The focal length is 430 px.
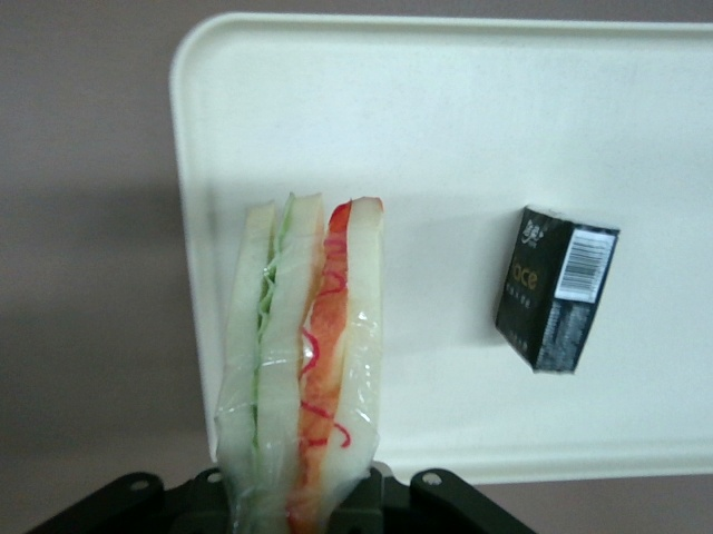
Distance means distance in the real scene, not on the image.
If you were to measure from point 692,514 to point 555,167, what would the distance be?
274 millimetres

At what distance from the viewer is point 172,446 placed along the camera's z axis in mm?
270

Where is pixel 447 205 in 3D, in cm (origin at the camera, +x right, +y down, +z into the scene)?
(4.8, -3.7, 23.8)

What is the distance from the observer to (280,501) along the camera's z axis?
9.9 cm

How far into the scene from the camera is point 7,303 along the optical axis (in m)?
0.24

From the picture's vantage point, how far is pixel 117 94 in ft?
0.70

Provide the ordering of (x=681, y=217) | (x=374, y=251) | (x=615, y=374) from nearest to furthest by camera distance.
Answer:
(x=374, y=251)
(x=681, y=217)
(x=615, y=374)

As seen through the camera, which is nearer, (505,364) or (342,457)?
(342,457)

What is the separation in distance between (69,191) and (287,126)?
0.394 feet

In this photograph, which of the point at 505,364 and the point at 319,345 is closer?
the point at 319,345

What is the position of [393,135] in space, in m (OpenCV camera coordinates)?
(0.018, -0.072, 0.226)

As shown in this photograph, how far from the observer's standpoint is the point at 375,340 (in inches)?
4.62

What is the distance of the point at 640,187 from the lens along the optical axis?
24.2cm

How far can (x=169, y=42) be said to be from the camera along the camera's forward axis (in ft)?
0.69

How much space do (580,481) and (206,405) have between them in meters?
0.26

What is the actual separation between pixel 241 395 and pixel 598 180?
225 millimetres

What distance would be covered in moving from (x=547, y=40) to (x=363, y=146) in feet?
0.35

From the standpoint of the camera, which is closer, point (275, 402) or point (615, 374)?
point (275, 402)

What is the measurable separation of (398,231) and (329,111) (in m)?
0.07

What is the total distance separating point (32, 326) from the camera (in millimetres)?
244

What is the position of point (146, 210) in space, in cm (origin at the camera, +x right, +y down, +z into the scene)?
(-11.4, -3.3, 23.0)

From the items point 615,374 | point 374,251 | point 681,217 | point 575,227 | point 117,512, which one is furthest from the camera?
point 615,374

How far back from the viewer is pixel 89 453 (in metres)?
0.27
